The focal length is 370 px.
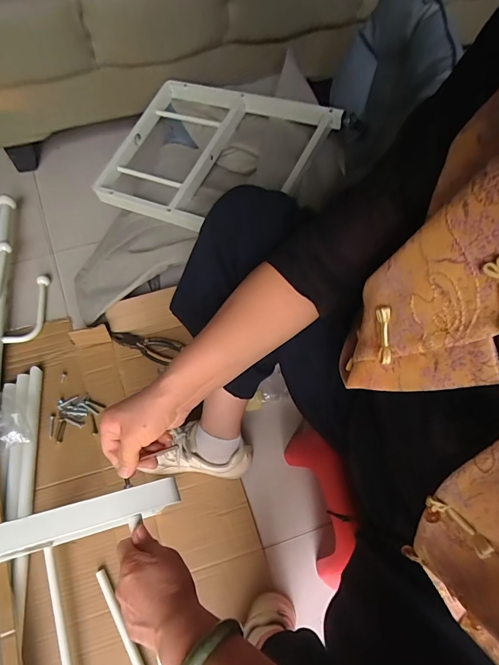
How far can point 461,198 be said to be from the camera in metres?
0.224

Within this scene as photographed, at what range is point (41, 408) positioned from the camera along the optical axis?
73.0cm

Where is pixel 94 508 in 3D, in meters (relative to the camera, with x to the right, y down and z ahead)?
(-0.165, 0.188, 0.353)

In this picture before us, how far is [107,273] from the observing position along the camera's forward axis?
2.604 feet

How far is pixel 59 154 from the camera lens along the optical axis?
1047mm

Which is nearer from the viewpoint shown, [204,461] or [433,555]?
[433,555]

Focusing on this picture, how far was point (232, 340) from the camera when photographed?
38.5cm

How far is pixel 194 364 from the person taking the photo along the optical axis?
37.5 cm

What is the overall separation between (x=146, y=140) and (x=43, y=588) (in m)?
0.970

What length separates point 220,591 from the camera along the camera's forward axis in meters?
0.594

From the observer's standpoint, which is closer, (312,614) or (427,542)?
(427,542)

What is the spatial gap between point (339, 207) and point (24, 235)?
84.7 cm

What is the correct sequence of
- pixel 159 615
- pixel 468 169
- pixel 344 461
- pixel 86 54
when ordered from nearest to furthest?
pixel 468 169, pixel 159 615, pixel 344 461, pixel 86 54

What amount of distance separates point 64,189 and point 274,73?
66.4 cm

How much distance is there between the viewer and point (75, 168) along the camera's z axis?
3.668 feet

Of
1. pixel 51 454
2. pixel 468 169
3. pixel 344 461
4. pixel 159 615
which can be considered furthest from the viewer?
pixel 51 454

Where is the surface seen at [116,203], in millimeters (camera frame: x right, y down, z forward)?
(-298, -272, 855)

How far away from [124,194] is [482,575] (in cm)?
87.3

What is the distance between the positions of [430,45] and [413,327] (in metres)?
0.641

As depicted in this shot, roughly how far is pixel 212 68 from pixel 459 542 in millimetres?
1066

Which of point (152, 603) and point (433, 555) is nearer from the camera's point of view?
point (433, 555)

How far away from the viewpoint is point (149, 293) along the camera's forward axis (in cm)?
81.5

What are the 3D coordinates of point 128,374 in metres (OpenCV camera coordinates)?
(-0.272, 0.100, 0.796)
